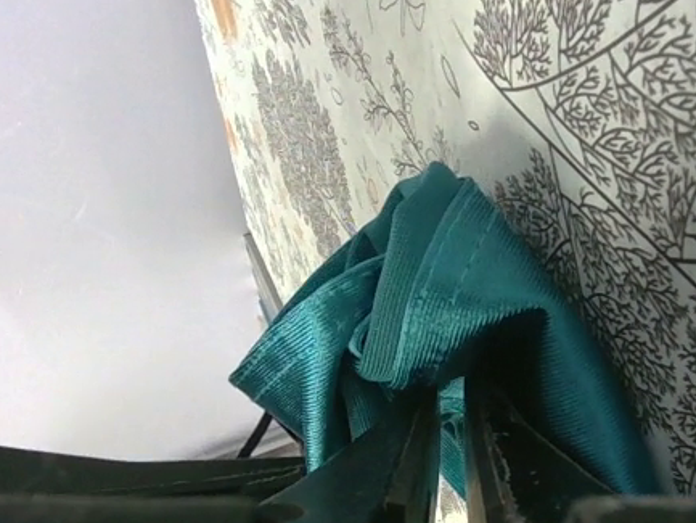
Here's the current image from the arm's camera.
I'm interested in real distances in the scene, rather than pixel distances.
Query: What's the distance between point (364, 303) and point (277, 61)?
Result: 185 millimetres
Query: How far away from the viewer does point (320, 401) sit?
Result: 128 millimetres
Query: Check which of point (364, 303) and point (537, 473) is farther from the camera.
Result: point (364, 303)
